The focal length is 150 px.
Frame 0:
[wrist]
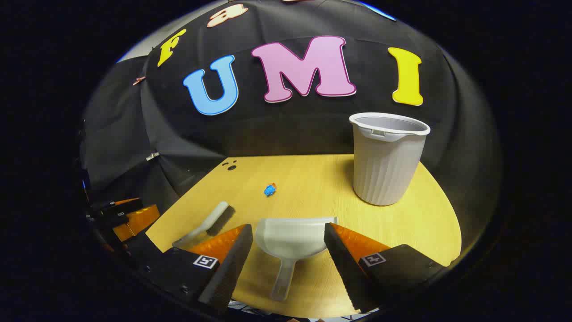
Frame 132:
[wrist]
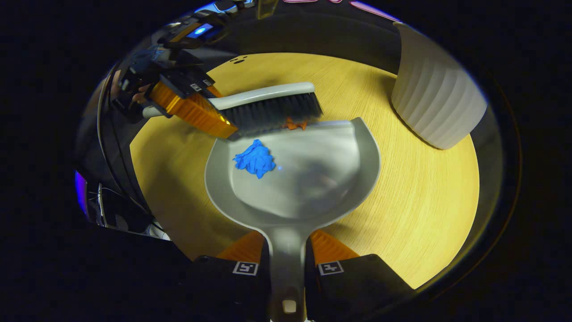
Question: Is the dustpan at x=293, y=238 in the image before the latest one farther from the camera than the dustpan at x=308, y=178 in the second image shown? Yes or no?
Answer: Yes

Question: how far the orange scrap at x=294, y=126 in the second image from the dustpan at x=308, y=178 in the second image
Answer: 7.5 cm

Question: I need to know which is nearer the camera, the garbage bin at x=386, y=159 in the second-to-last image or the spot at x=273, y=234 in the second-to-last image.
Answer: The garbage bin at x=386, y=159 in the second-to-last image

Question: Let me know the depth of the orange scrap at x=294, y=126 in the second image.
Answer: 17.0 cm

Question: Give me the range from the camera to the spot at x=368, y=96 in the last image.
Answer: 23.6 cm

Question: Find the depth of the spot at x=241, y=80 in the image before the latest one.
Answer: 50.6 cm

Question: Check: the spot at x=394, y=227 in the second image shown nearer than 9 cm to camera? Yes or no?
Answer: No

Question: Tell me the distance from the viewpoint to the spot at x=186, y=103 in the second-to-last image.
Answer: 57.4 cm

